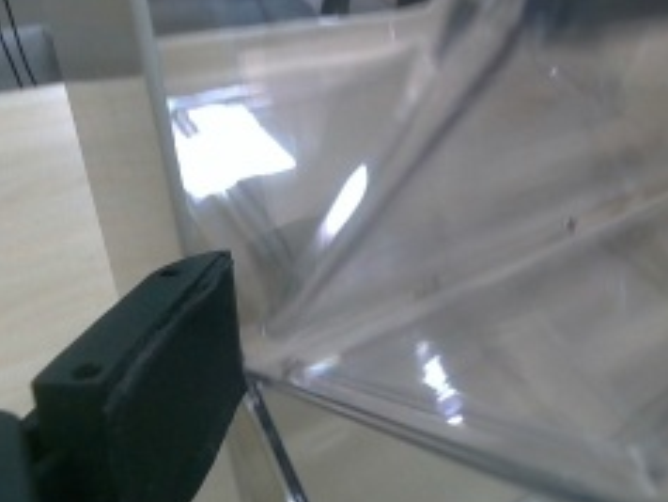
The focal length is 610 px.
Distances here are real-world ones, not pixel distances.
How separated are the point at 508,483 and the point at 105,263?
8.08 inches

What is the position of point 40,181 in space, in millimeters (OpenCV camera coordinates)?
(-153, -37, 344)

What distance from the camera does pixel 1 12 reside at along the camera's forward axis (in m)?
1.302

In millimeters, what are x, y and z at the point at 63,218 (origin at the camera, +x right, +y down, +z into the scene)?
(-133, -16, 323)

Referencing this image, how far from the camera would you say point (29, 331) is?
0.270m

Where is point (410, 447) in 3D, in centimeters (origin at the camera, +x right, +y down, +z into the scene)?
(3.0, 7.5, 23.4)

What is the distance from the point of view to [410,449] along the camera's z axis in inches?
9.15

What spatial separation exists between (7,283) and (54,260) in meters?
0.021

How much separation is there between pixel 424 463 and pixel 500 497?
0.100 feet

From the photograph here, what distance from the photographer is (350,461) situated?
0.752ft

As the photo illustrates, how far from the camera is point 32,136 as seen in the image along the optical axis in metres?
0.375

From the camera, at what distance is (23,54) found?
1.334m

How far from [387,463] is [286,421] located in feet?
0.139

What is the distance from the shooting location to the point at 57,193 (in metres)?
0.338

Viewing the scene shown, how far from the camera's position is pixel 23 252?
0.304m

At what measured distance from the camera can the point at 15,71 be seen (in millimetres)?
1301
